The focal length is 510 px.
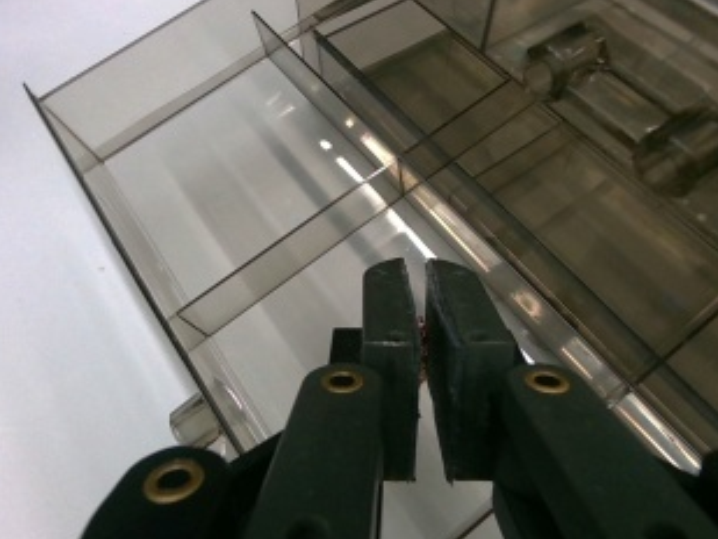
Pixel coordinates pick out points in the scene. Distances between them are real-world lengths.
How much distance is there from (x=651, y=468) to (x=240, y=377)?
120 mm

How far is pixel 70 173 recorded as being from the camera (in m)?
0.192

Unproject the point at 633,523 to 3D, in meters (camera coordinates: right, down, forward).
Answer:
(0.025, 0.023, 0.044)

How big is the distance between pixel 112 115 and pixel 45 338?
0.073m

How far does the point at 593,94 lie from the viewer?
0.277ft

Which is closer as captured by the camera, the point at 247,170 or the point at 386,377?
the point at 386,377

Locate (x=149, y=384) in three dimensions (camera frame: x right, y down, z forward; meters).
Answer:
(-0.062, 0.034, 0.152)

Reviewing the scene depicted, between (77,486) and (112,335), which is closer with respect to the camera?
(77,486)

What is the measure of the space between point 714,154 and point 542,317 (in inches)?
3.42

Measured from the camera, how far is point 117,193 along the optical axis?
0.183 meters

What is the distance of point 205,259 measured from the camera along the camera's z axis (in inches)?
6.75

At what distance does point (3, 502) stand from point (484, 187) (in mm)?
172

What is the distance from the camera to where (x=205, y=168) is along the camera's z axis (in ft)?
0.623

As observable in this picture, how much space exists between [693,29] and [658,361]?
106 mm

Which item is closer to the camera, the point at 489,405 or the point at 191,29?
the point at 489,405

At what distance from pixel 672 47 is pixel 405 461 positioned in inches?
2.90

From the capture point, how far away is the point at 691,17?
0.068 m

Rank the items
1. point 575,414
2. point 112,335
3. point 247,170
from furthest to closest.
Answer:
point 247,170, point 112,335, point 575,414

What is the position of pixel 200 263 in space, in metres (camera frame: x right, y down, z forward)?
(-0.053, -0.002, 0.171)

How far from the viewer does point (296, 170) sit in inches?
7.38

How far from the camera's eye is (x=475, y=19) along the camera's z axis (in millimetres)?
104

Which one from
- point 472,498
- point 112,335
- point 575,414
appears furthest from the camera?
point 112,335

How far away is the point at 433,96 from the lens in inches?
7.78
